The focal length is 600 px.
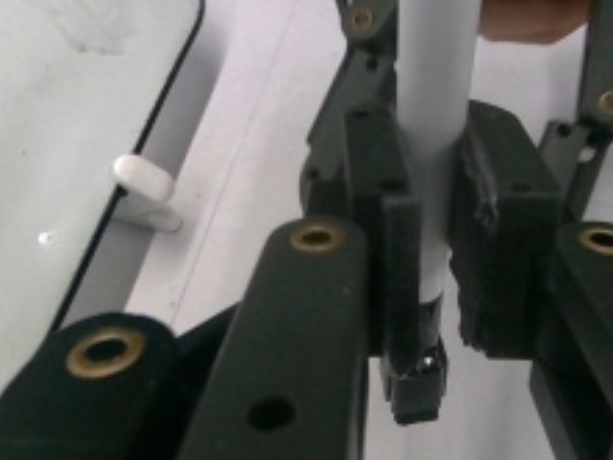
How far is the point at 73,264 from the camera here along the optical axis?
7.99 inches

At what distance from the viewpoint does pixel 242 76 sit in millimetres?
293

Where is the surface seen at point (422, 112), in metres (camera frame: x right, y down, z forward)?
(0.020, -0.020, 0.101)

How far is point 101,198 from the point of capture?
8.45 inches

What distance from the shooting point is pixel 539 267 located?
8.5 centimetres

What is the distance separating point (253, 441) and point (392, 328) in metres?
0.040

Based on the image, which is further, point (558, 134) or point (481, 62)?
point (481, 62)

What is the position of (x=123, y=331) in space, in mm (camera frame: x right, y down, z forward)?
(-21, 12, 73)

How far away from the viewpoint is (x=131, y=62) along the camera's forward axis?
9.36 inches

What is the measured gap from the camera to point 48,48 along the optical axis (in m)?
0.216

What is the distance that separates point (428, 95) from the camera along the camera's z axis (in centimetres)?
9.9

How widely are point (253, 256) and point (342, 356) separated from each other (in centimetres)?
18.5

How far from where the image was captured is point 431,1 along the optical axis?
0.089 m

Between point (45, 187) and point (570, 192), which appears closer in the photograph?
point (570, 192)

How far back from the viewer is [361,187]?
88 mm

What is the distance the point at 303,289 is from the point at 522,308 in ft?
0.125

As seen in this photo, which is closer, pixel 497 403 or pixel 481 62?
pixel 497 403

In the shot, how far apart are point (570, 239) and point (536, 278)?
0.010m

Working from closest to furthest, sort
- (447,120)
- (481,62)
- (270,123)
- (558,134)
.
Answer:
(447,120) → (558,134) → (270,123) → (481,62)

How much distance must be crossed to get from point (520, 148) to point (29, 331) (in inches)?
6.10

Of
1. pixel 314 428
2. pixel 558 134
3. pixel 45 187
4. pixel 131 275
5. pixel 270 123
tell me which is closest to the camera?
pixel 314 428

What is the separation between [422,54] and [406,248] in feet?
0.107

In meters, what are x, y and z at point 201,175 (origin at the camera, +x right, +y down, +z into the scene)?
(-0.043, -0.023, 0.263)
